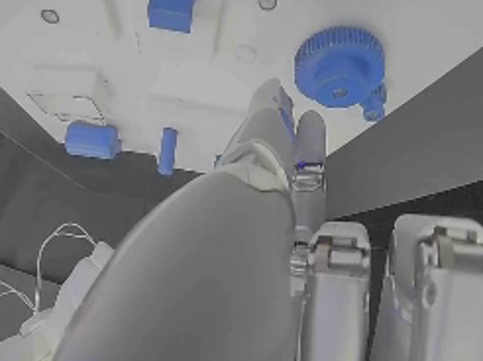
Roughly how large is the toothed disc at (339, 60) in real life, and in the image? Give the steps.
Physical size ≈ 4.5 cm
Opposite edges: (339, 28), (339, 106)
Size in pixels = 106 - 28 = 78 px
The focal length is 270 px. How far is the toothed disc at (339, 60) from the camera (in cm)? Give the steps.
Distance = focal length * physical size / size in pixels = 270 * 4.5 / 78 = 15.6 cm
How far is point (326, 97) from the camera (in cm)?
16.5
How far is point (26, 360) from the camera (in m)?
0.469
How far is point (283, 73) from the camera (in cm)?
18.8
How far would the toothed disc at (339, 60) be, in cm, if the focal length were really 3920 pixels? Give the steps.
Distance = focal length * physical size / size in pixels = 3920 * 4.5 / 78 = 226.2 cm
